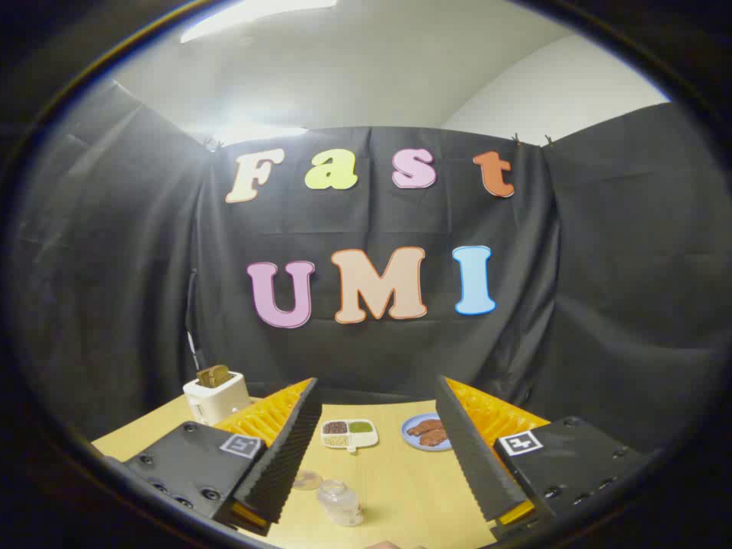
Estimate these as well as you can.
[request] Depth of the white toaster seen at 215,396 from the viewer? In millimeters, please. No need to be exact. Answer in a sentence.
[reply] From where the picture was taken, the white toaster seen at 215,396 is about 508 mm away.
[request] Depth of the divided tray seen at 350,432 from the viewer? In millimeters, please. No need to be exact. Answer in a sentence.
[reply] From where the picture was taken, the divided tray seen at 350,432 is about 553 mm away.
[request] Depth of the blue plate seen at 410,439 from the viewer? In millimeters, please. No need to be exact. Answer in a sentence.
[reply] From where the picture was taken, the blue plate seen at 410,439 is about 520 mm away.
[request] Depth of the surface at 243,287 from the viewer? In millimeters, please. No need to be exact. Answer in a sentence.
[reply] From where the picture was taken, the surface at 243,287 is about 995 mm away.
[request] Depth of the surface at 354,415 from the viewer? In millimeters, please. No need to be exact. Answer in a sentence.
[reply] From where the picture was taken, the surface at 354,415 is about 669 mm away.
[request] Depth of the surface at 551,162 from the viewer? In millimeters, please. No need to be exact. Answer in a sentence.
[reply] From where the picture was taken, the surface at 551,162 is about 884 mm away.
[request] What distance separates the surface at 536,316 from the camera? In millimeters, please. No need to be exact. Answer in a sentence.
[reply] The range from the camera to the surface at 536,316 is 834 mm.
